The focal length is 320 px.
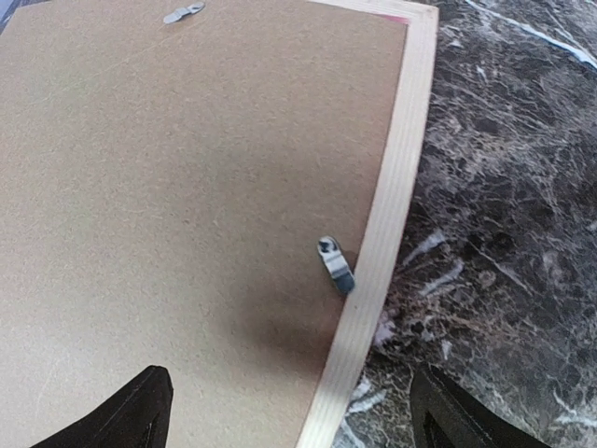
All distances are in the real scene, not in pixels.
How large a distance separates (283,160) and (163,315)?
0.094m

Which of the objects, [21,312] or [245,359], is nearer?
[245,359]

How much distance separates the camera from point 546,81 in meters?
0.126

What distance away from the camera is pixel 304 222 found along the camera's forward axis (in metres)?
0.141

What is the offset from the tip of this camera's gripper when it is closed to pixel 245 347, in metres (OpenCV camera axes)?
(-0.020, 0.003, 0.042)

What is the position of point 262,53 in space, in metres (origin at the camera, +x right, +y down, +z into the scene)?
(-0.015, -0.094, 0.159)

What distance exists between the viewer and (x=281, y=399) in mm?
130

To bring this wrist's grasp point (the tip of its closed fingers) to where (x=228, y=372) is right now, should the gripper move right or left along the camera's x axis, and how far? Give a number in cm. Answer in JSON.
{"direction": "left", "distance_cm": 2.9}

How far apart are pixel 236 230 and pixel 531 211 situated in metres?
0.141

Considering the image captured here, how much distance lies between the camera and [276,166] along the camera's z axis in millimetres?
147

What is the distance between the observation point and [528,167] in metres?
0.125

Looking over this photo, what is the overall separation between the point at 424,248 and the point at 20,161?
0.270 metres

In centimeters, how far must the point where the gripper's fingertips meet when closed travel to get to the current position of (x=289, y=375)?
4.0

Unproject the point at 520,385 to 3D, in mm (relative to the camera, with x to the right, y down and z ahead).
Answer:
(109, 76, 112)

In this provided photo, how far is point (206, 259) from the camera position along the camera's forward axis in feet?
0.474

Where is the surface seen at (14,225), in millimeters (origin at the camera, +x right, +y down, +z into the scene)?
(-194, 1, 167)

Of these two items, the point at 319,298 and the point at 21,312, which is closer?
the point at 319,298

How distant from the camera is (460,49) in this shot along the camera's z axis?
141mm

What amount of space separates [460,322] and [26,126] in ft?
1.016

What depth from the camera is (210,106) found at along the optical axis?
0.518 feet

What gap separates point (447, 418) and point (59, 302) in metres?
0.198

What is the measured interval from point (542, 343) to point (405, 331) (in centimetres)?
7.2

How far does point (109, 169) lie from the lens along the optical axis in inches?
6.32

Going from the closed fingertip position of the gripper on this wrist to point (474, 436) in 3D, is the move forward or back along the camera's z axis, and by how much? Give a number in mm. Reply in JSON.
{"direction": "back", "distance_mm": 42}

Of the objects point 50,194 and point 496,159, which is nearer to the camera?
point 496,159
